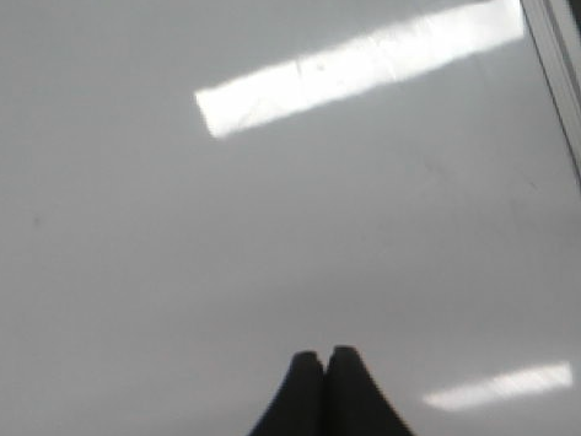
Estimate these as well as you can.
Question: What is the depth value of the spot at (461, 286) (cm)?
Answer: It's roughly 24.9 centimeters from the lens.

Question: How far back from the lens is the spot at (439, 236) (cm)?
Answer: Roughly 25.5 centimeters from the viewpoint.

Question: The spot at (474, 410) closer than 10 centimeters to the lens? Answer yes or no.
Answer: no

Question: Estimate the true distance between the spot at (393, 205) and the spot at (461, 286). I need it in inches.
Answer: Looks like 1.8 inches.

